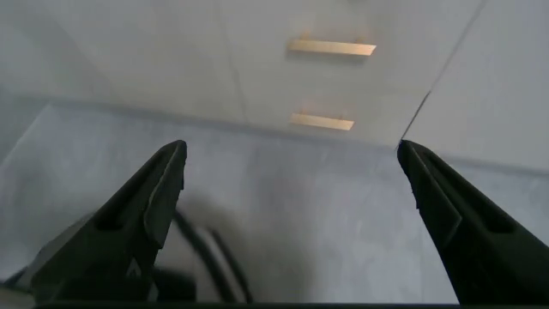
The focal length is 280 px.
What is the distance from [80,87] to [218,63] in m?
0.557

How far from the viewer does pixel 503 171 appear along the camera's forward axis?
74.7cm

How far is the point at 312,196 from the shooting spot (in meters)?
0.744

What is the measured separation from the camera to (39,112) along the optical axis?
3.288 ft

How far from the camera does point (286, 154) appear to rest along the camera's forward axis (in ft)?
2.666

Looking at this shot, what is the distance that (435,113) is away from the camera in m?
0.631

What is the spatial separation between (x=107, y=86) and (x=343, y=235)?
80.4 centimetres

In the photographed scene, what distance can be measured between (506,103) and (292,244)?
0.548 metres

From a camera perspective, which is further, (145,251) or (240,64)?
(240,64)

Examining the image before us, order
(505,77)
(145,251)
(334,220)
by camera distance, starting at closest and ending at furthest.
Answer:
(145,251) < (505,77) < (334,220)

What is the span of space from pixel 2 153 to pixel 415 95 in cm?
127.1

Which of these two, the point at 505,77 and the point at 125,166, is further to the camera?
the point at 125,166

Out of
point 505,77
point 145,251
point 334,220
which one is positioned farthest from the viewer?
point 334,220

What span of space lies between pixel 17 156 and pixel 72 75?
366 mm

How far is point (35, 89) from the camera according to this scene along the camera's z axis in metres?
0.966

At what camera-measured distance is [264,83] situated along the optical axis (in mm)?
665

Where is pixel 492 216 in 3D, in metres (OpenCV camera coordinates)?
(0.066, 0.019, 0.083)

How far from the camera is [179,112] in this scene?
89.1 cm

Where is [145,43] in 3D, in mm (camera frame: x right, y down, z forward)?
(-289, -247, 626)

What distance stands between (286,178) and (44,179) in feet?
2.534

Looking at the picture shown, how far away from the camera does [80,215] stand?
808mm

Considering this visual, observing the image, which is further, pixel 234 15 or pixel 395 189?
pixel 395 189

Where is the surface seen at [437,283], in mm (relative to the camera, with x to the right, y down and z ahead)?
(370, 297, 628)
